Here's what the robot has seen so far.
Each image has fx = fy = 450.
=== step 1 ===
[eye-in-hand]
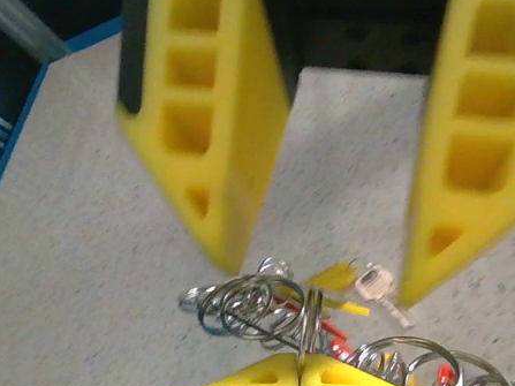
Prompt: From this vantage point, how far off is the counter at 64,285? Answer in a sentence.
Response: I'd estimate 47 cm.

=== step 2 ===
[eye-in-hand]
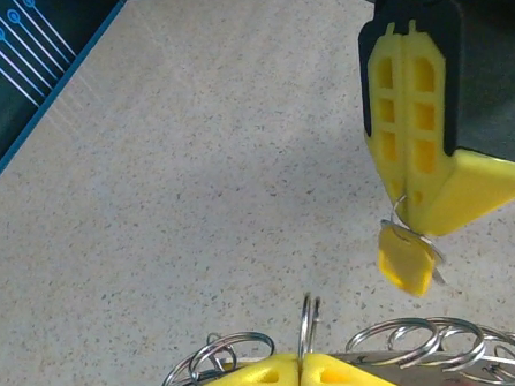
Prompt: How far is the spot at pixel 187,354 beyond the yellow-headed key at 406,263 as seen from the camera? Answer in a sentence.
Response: My estimate is 16 cm.

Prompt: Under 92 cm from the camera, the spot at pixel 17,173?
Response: yes

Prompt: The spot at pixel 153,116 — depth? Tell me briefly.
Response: 52 cm.

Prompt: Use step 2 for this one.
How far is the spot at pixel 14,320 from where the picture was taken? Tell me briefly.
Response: About 41 cm.

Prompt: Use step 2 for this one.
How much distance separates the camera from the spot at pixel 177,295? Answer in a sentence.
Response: I'd say 35 cm.

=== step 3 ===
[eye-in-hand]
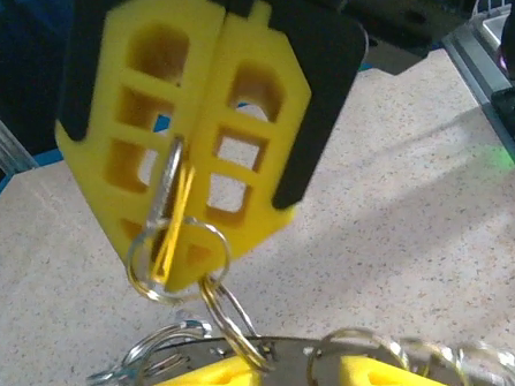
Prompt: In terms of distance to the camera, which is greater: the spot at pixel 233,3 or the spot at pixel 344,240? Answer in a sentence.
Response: That's the spot at pixel 344,240.

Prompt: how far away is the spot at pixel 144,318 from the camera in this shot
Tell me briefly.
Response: Roughly 41 cm from the viewpoint.

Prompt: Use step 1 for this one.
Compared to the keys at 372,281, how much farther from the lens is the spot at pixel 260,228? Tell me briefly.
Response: by 8 cm

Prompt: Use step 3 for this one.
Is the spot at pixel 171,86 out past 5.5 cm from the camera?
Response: yes

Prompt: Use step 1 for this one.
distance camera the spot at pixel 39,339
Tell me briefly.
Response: Maybe 45 cm.

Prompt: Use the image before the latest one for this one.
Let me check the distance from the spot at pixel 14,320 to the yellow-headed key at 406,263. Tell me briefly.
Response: roughly 38 cm

